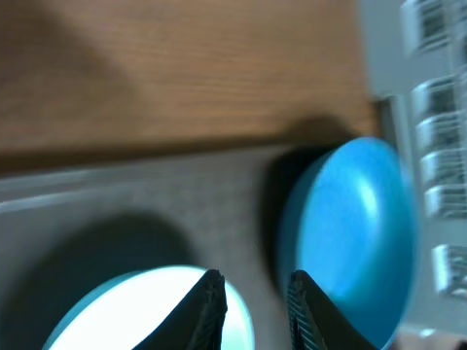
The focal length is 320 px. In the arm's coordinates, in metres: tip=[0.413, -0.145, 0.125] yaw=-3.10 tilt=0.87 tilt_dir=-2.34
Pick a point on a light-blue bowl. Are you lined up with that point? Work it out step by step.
Light-blue bowl: pixel (347, 229)
Spot straight below the gripper: (113, 244)
Gap right in the image ≈ 0.247 m
Gap up in the image ≈ -0.001 m
Image right, in the arm's axes = (cos(yaw), sin(yaw)) = (cos(-3.10), sin(-3.10)) = (-0.999, -0.042)
Image up, in the arm's axes = (-sin(yaw), cos(yaw)) = (0.042, -0.999)
Move = gap right × image right + gap up × image up = 0.247 × (-0.999, -0.042) + (-0.001) × (0.042, -0.999) = (-0.247, -0.009) m
New position = tip + move = (0.413, -0.145) + (-0.247, -0.009) = (0.166, -0.154) m
Distance to move = √((-0.247)² + (-0.009)²) = 0.247 m
Lined up (within 0.02 m)? 0.247 ≥ 0.02, so no
